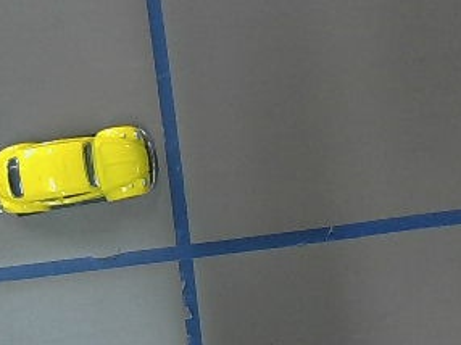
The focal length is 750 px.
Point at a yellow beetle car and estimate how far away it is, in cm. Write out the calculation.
Pixel: (107, 165)
Edges: (66, 140), (77, 203)
Size in pixels = sqrt((77 - 66)^2 + (203 - 140)^2) = 64 px
Real size ≈ 4.2 cm
Depth = focal length * real size / size in pixels = 750 * 4.2 / 64 = 49.2 cm
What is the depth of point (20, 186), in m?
0.48
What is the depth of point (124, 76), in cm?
51.2
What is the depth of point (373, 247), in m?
0.51
